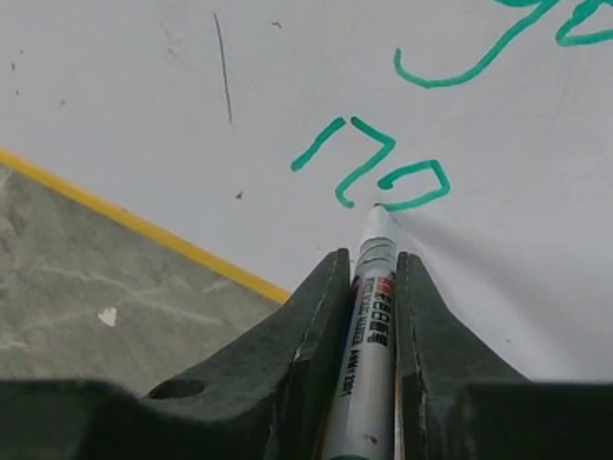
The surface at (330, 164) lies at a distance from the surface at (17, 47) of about 112mm.
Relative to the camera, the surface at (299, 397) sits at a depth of 81mm.
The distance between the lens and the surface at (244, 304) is 278mm.
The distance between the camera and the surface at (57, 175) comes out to 245mm.
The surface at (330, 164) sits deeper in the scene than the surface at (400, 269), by 70mm.
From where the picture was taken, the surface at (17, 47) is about 227mm away.
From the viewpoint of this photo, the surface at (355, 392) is 98mm away.
